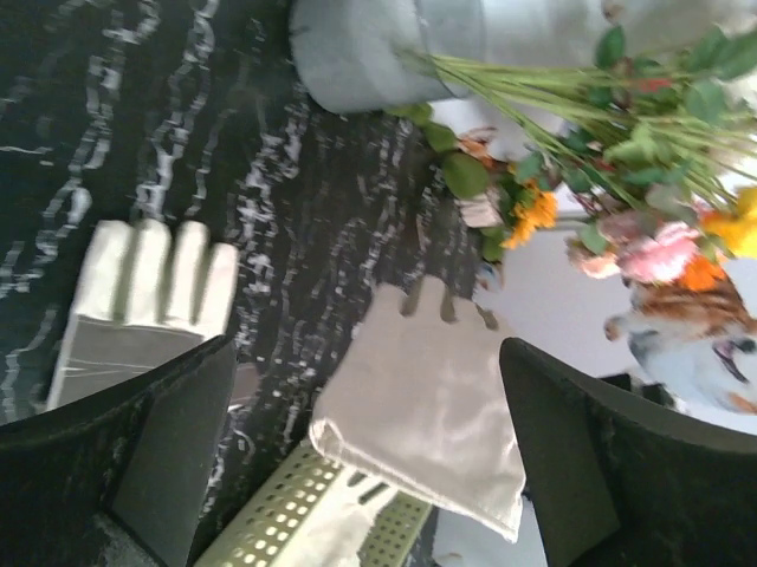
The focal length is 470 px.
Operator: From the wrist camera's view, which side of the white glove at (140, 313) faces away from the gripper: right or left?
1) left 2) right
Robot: 1) left
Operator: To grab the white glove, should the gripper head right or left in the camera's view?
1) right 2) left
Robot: 2) left
